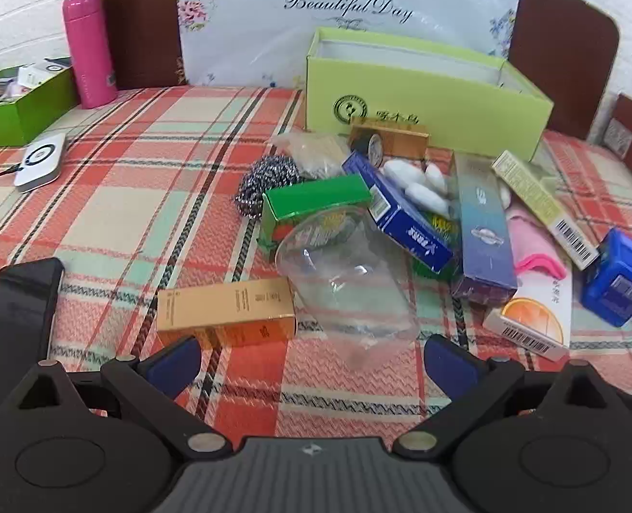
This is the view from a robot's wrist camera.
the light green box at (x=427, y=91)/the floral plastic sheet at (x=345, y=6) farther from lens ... The floral plastic sheet
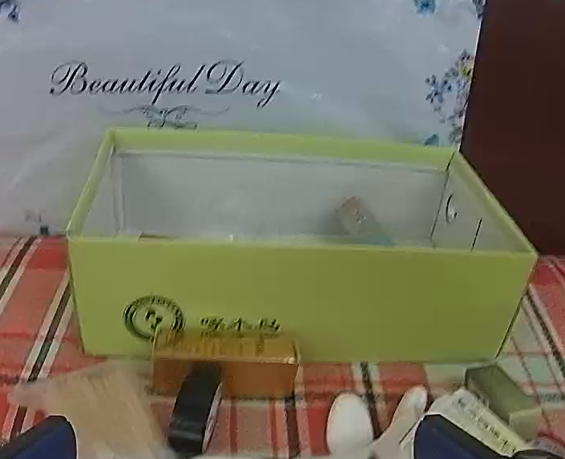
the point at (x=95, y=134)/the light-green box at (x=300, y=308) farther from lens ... The point at (x=95, y=134)
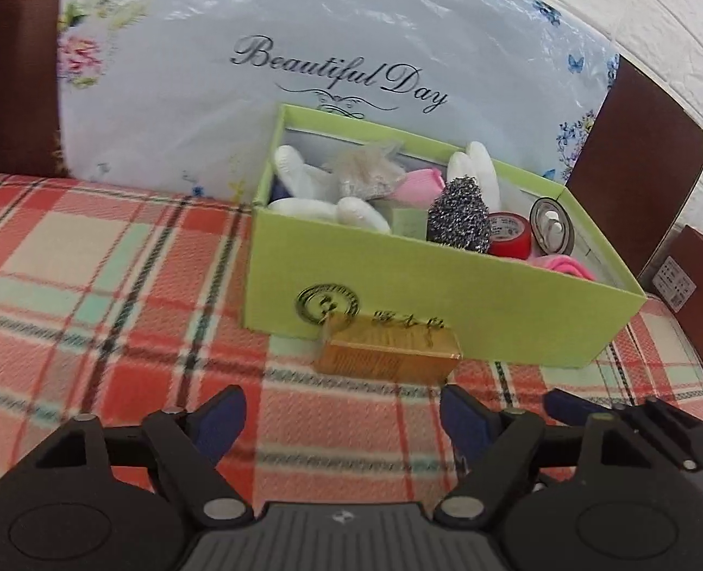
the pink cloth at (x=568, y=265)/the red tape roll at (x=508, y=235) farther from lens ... The red tape roll
